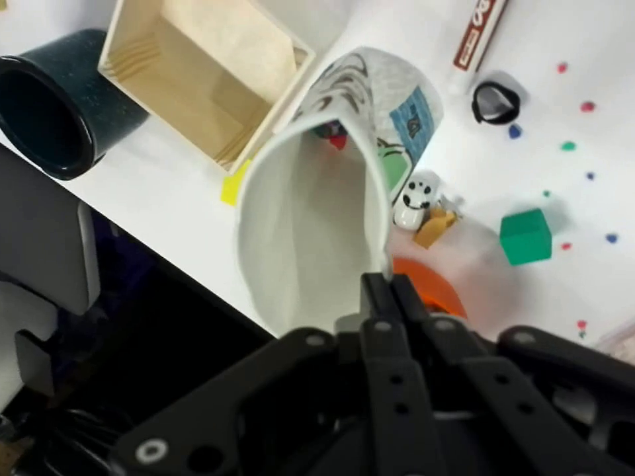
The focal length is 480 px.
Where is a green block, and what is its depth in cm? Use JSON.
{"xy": [525, 232], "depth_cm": 36.6}
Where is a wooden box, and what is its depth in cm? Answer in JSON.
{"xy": [210, 58], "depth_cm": 40.0}
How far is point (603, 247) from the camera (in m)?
0.38
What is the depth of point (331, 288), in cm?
18.8
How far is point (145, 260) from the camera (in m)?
1.76
